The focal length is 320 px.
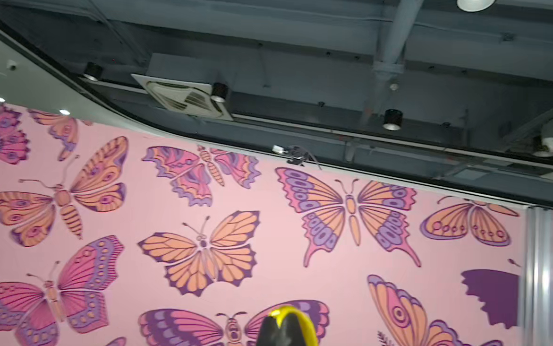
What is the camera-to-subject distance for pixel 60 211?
0.714 metres

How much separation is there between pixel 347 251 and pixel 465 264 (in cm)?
21.4

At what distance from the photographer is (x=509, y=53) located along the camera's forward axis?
2.126 metres

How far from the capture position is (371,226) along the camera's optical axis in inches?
25.15

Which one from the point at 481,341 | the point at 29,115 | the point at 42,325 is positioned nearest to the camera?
the point at 481,341

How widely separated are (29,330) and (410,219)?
0.793 meters

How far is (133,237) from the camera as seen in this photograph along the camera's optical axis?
27.11 inches

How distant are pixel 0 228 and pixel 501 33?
2.740 meters

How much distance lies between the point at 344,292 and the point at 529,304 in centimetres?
30.8

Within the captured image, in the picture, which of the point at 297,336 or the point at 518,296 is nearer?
the point at 297,336

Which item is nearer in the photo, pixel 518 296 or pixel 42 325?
pixel 518 296

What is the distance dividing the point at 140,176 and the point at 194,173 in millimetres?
125

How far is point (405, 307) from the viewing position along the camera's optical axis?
60.1 cm

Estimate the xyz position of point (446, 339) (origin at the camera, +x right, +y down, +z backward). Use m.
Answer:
(0.301, 0.272, -0.580)

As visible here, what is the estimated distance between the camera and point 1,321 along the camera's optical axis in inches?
26.54

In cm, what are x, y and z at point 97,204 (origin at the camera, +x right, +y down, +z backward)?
(-39.4, 6.3, -71.0)

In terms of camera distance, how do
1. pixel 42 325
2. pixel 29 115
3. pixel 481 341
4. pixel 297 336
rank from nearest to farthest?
1. pixel 297 336
2. pixel 481 341
3. pixel 42 325
4. pixel 29 115

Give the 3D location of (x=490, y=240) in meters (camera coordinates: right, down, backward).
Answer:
(0.396, 0.114, -0.596)

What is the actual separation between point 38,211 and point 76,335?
26.5cm

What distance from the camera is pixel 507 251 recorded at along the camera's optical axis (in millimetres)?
587

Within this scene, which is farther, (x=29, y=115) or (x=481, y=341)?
(x=29, y=115)

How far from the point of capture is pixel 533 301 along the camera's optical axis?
1.807ft

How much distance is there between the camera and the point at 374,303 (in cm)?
61.0
